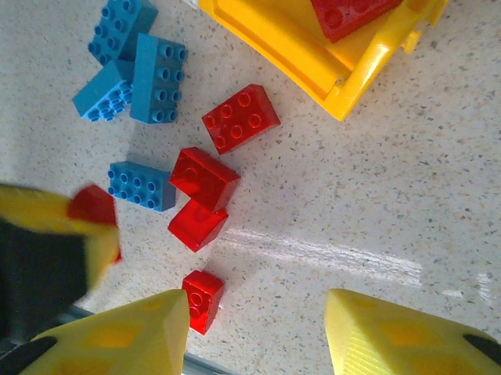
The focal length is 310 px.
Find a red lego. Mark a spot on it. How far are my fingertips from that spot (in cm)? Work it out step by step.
Where the fingertips would meet: at (256, 304), depth ≈ 9.3 cm
Red lego: at (246, 115), depth ≈ 21.2 cm
Forward = object depth - fingertip depth = 21.2 - 9.3 = 11.9 cm
Right of the fingertips ≈ -0.5 cm
Down from the fingertips ≈ -8.7 cm
Distance = √(forward² + right² + down²) = √(11.9² + (-0.5)² + (-8.7)²) = 14.7 cm
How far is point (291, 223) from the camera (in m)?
0.24
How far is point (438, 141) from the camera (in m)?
0.18
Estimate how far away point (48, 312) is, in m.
0.15
